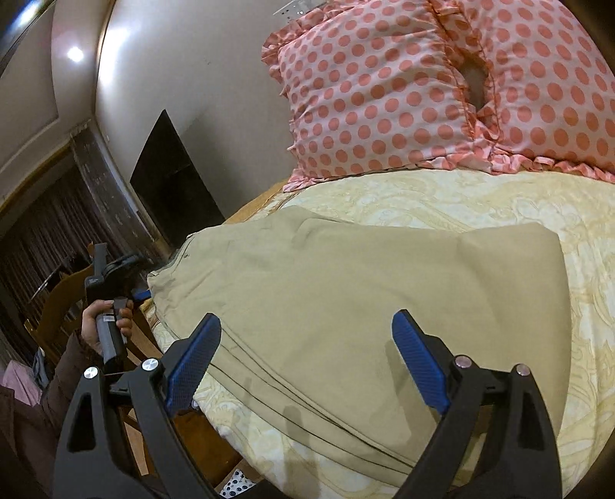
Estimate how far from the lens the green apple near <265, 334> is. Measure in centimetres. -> Not in the image
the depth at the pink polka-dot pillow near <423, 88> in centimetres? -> 30.6
